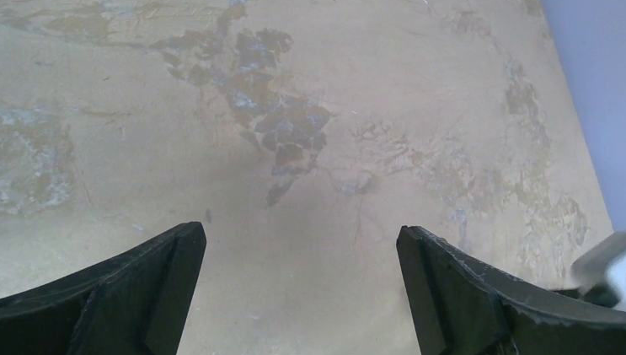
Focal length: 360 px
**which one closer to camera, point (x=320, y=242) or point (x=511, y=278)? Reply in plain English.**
Looks like point (x=511, y=278).

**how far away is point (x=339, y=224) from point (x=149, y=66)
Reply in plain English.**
Close to 8.7 inches.

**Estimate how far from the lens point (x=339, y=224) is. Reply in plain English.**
Depth: 14.1 inches.

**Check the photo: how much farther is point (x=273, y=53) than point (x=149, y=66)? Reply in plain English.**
That's about 2.2 inches.

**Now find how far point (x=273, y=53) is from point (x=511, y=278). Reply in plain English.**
They're about 12.4 inches apart.

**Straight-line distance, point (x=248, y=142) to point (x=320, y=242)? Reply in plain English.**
About 4.5 inches, straight-line.

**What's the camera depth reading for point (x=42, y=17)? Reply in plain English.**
Looks like 10.6 inches.

